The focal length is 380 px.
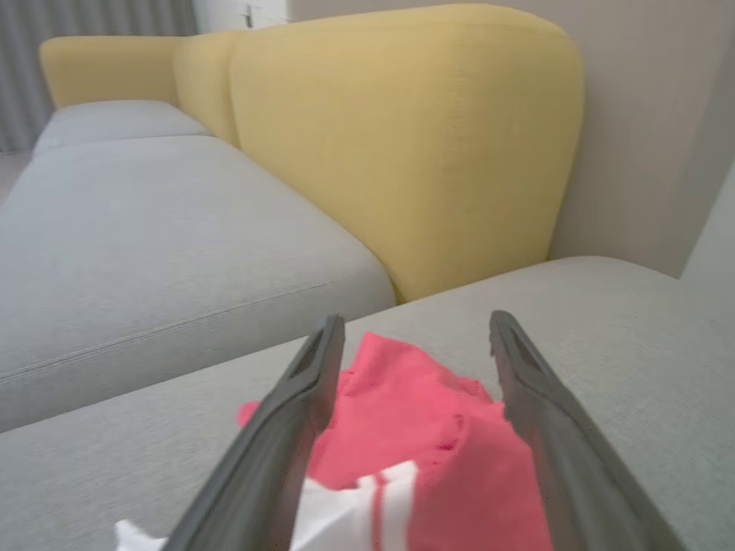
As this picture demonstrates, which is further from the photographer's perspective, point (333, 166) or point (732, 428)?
point (333, 166)

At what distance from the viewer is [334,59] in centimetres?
67.2

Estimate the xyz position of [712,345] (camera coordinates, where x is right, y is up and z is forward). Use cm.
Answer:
(34.4, -6.9, 32.4)

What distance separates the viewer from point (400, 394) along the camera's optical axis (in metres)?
0.212

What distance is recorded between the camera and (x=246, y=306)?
482mm

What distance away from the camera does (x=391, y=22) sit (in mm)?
567

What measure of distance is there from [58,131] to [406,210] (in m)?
1.491

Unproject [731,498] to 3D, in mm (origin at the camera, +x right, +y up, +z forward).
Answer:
(227, -140, 193)

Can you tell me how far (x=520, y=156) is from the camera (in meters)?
0.519

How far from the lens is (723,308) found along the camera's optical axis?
15.47 inches

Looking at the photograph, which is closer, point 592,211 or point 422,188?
point 422,188

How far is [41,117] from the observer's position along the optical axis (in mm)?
2744

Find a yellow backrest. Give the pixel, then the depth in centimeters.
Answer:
[414,145], 51.3 centimeters

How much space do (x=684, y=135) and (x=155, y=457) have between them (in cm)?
70.5

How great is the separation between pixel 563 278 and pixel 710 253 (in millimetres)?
474

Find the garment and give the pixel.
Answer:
(414, 413)

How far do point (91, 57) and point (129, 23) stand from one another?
2.984 feet

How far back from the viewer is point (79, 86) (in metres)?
2.144

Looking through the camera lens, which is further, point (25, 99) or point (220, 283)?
point (25, 99)
